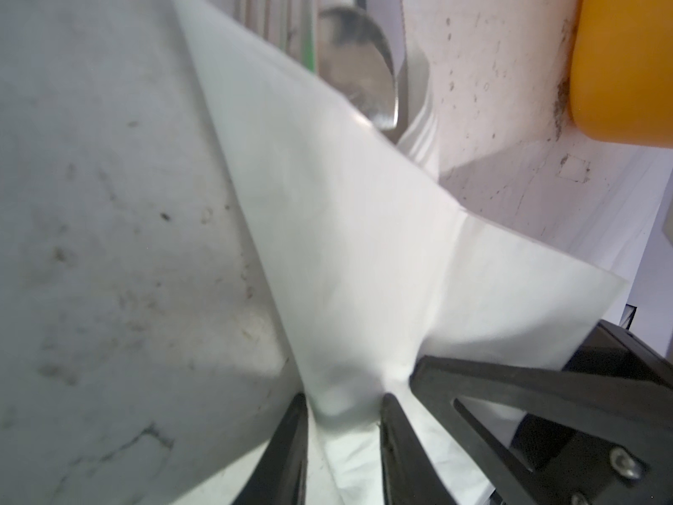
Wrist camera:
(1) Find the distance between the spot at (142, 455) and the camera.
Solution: 7 centimetres
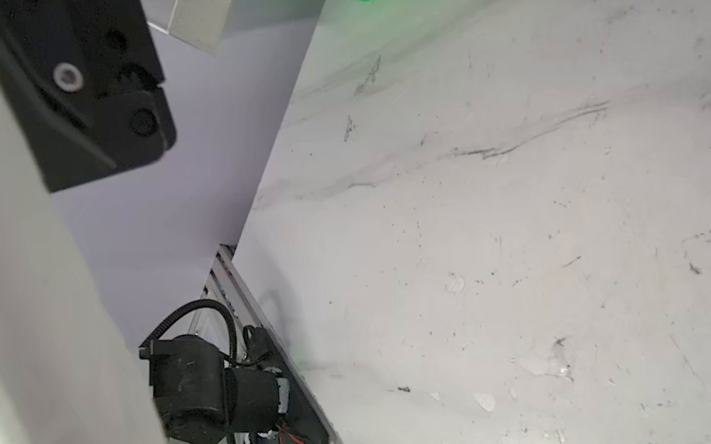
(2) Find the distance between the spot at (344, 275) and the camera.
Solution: 49 centimetres
